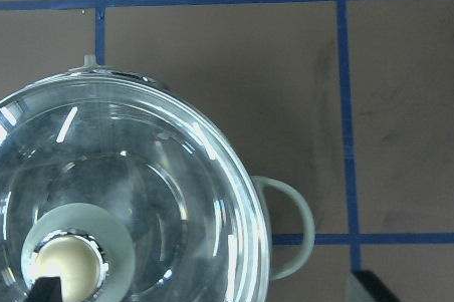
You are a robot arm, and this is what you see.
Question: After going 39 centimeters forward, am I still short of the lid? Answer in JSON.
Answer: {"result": false}

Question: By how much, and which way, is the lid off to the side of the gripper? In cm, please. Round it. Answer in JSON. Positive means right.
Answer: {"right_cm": -8}

